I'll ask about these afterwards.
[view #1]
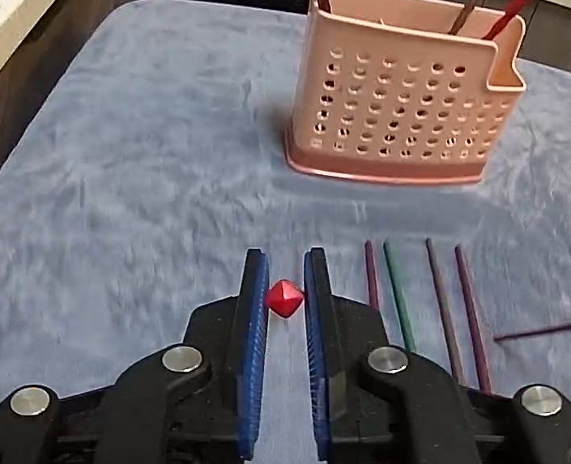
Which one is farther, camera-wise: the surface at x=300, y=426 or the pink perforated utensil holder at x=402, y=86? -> pink perforated utensil holder at x=402, y=86
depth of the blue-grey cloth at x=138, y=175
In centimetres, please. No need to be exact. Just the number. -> 38
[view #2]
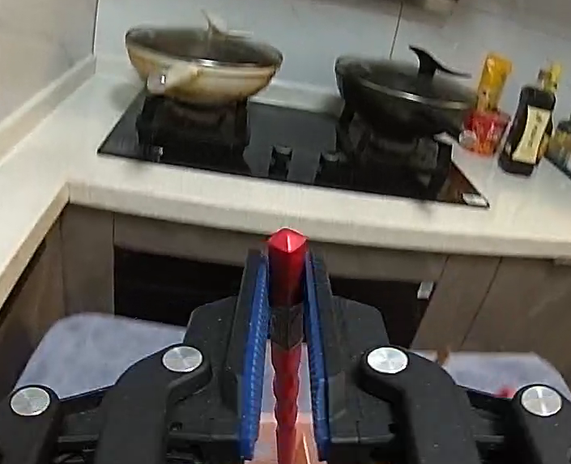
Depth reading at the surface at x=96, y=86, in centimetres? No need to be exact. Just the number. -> 113
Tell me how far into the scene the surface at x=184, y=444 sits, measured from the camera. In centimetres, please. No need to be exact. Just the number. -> 7
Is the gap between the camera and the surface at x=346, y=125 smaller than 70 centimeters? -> No.
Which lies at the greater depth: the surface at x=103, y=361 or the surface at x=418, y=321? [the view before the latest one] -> surface at x=418, y=321
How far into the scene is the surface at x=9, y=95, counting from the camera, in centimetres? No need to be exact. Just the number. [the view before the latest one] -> 45
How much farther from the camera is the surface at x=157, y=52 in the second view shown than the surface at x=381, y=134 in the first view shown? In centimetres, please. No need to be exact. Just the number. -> 44
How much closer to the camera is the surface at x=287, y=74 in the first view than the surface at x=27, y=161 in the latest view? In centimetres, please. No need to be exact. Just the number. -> 25
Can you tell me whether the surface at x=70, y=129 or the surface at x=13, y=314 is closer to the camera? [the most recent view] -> surface at x=13, y=314
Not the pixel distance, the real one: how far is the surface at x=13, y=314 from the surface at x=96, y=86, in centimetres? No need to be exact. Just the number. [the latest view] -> 74
